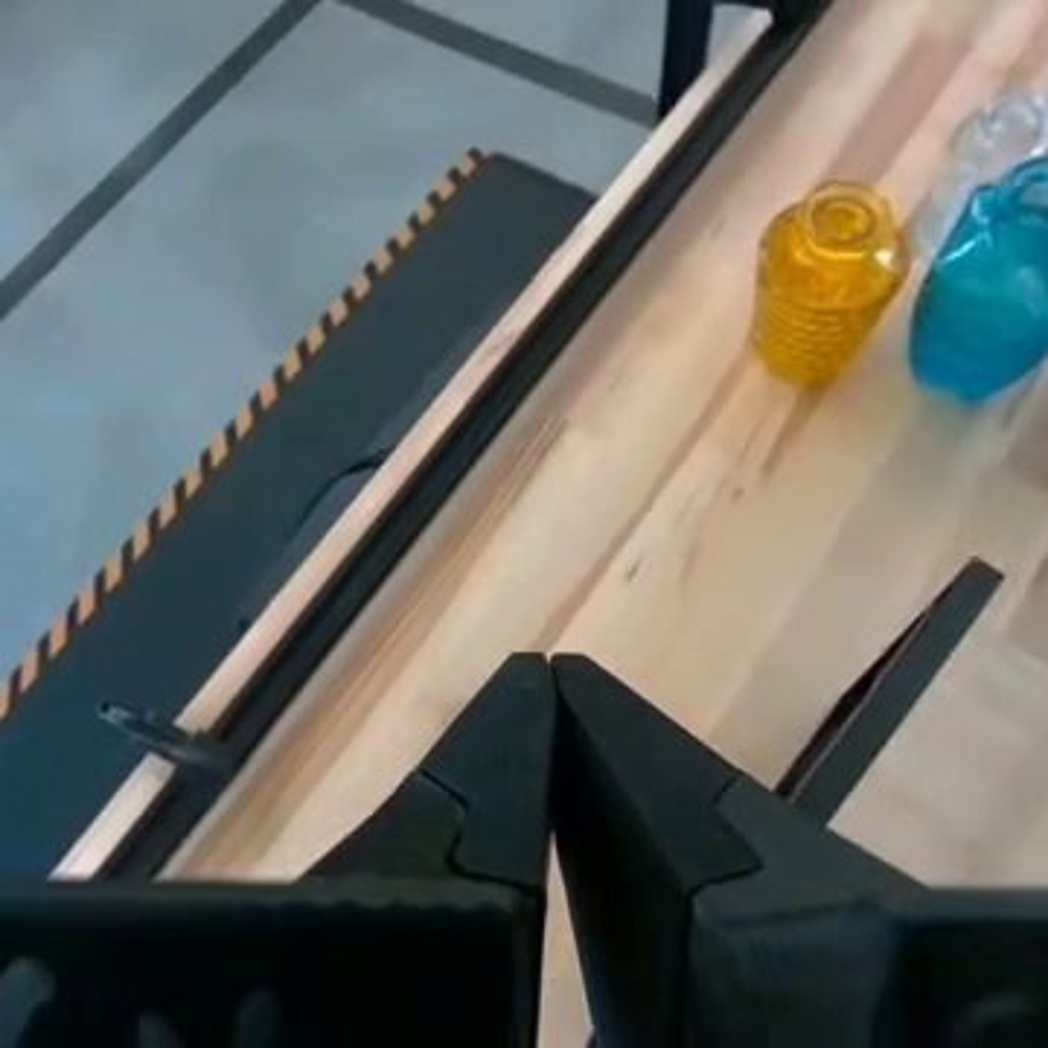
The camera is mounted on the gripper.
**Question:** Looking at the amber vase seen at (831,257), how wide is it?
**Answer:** approx. 7 centimetres

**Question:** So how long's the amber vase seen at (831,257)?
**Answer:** approx. 10 centimetres

